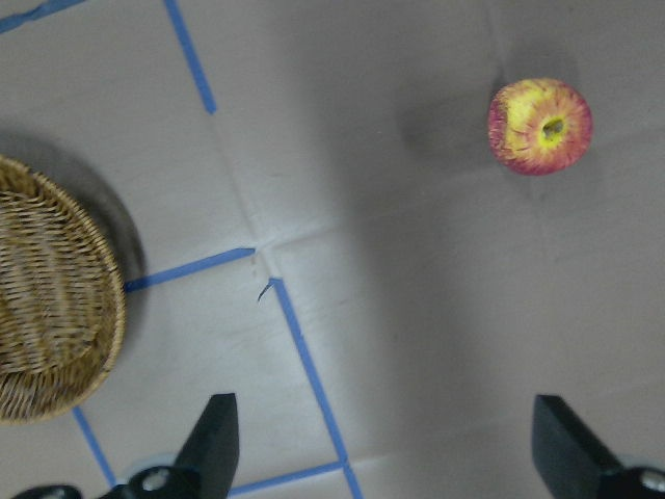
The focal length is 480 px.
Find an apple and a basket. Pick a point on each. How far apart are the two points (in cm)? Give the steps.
Apple: pixel (538, 120), depth ≈ 36.3 cm
Basket: pixel (60, 281), depth ≈ 46.7 cm
Gap across the image ≈ 44.0 cm
Depth gap = 46.7 - 36.3 = 10.4 cm
Straight-line distance = √(gap across the image² + depth gap²) = √(44.0² + 10.4²) = 45.2 cm
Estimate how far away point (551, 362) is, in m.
0.47
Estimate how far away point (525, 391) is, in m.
0.48
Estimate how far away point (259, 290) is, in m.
0.47
